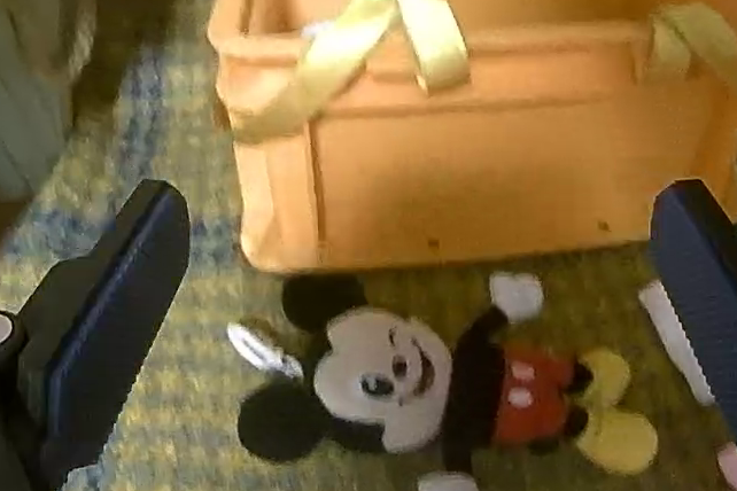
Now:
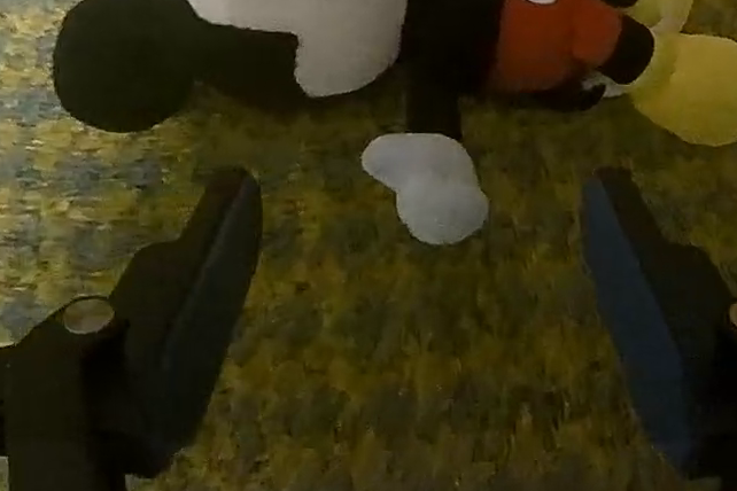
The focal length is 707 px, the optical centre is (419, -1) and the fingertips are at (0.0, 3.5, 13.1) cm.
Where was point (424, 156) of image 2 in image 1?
[451, 486]
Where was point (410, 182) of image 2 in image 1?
out of view
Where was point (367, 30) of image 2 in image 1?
[422, 421]
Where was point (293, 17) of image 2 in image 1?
[381, 416]
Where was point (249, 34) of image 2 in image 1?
[357, 424]
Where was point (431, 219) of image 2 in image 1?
out of view
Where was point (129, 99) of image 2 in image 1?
[282, 445]
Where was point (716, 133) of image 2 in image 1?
[627, 465]
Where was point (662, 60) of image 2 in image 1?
[594, 427]
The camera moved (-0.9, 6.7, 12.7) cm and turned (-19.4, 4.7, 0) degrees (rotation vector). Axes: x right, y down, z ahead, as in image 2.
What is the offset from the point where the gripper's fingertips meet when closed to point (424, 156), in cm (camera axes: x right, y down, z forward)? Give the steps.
In image 1: (451, 486)
Lens distortion: too large to triangulate
Depth ≈ 13.4 cm
Right of the camera = (x - centre x) × depth / focal length = (424 - 419) × 13.4 / 707 = 0.1 cm
Down from the camera = (y - centre y) × depth / focal length = (156 - (-1)) × 13.4 / 707 = 3.0 cm
From the fingertips = (right, down, depth) - fingertips = (0.1, 3.0, 13.4) - (0.0, 3.5, 13.1) = (0.1, -0.5, 0.3) cm
If I closed now, would that point be between the fingertips? yes
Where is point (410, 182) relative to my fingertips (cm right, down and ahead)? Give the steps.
In image 1: out of view, so can't triangulate
Depth ≈ 13.1 cm
Right of the camera = (x - centre x) × depth / focal length = (410 - 419) × 13.1 / 707 = -0.2 cm
Down from the camera = (y - centre y) × depth / focal length = (182 - (-1)) × 13.1 / 707 = 3.4 cm
From the fingertips = (right, down, depth) - fingertips = (-0.2, 3.4, 13.1) - (0.0, 3.5, 13.1) = (-0.2, -0.1, 0.0) cm
If I closed now, would that point be between the fingertips? yes
